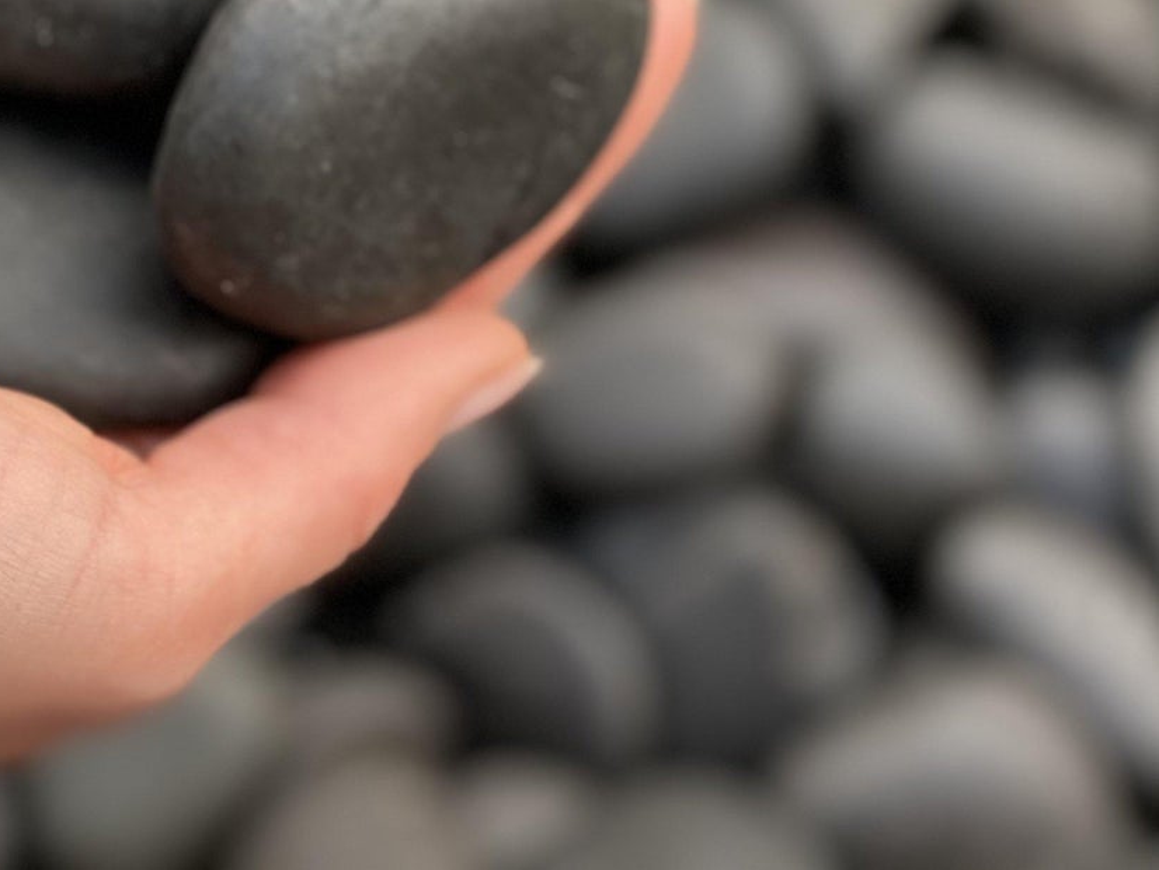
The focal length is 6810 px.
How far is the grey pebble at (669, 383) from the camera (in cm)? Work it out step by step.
Endpoints: (520, 404), (785, 404)
Physical span ≈ 3.6 cm
Span in the image = 785 - 520 = 265 px
Depth = focal length * physical span / span in the image = 6810 * 3.6 / 265 = 92.5 cm
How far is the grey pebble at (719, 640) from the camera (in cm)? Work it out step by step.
Endpoints: (643, 506), (747, 765)
Physical span ≈ 3.7 cm
Span in the image = sqrt((747 - 643)^2 + (765 - 506)^2) = 279 px
Depth = focal length * physical span / span in the image = 6810 * 3.7 / 279 = 90.3 cm
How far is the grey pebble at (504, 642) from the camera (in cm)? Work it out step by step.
Endpoints: (392, 644), (649, 644)
Physical span ≈ 3.4 cm
Span in the image = 649 - 392 = 257 px
Depth = focal length * physical span / span in the image = 6810 * 3.4 / 257 = 90.1 cm
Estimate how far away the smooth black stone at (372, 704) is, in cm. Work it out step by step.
Endpoints: (288, 714), (456, 713)
Physical span ≈ 2.2 cm
Span in the image = sqrt((456 - 288)^2 + (714 - 713)^2) = 168 px
Depth = focal length * physical span / span in the image = 6810 * 2.2 / 168 = 89.2 cm
